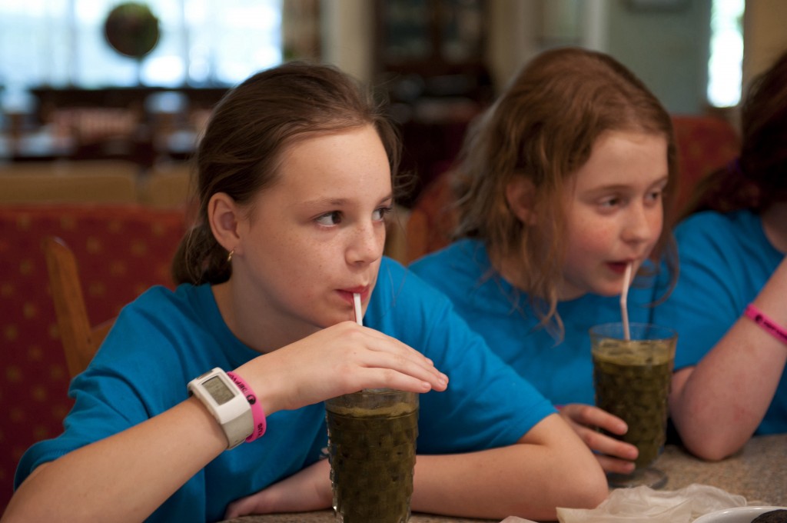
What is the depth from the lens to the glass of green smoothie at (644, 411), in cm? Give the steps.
Opposite edges: (632, 323), (632, 480)
Physical size parallel to the image plane ≈ 21.2 cm
Size in the image = 480 − 323 = 157 px
Focal length ≈ 810 px
Depth = focal length × physical size ÷ size in the image = 810 × 21.2 ÷ 157 = 109.4 cm
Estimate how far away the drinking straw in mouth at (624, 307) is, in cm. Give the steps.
Opposite edges: (629, 263), (625, 340)
Physical size parallel to the image plane ≈ 11.3 cm
Size in the image = √((629 − 625)² + (340 − 263)²) = 77 px
Depth = focal length × physical size ÷ size in the image = 810 × 11.3 ÷ 77 = 118.9 cm
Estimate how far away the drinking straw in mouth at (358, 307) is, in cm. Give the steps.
Opposite edges: (356, 293), (360, 325)
Physical size parallel to the image plane ≈ 3.9 cm
Size in the image = √((360 − 356)² + (325 − 293)²) = 32 px
Depth = focal length × physical size ÷ size in the image = 810 × 3.9 ÷ 32 = 98.7 cm
